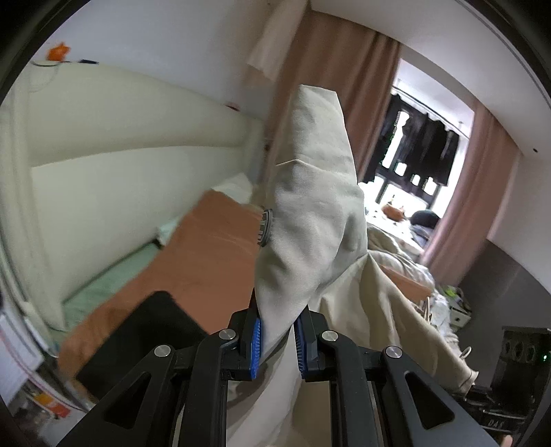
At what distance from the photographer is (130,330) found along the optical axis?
346 mm

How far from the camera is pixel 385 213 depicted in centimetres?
218.6

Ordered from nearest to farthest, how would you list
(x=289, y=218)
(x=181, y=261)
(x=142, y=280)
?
(x=289, y=218) < (x=142, y=280) < (x=181, y=261)

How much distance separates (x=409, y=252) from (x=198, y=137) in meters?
1.907

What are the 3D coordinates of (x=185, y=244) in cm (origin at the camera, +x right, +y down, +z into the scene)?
(-33.9, 2.5, 72.3)

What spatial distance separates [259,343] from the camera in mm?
84

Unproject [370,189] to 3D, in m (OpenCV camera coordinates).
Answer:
(1.163, -0.600, 2.422)

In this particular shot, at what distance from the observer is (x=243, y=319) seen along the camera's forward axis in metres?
0.090

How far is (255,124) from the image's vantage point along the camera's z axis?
1.423 metres

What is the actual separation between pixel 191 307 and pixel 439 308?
1.348 m

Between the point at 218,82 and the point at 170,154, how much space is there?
55.0 centimetres

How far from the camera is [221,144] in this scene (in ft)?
3.658

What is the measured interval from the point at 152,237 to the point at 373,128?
1.555 metres

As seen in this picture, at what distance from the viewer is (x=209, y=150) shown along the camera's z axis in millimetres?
995

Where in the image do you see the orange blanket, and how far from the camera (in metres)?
(193, 261), 0.705 metres

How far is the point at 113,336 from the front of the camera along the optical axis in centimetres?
31.0

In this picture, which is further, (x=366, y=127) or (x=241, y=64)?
(x=366, y=127)

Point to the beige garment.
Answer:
(310, 220)

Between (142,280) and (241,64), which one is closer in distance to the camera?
(142,280)
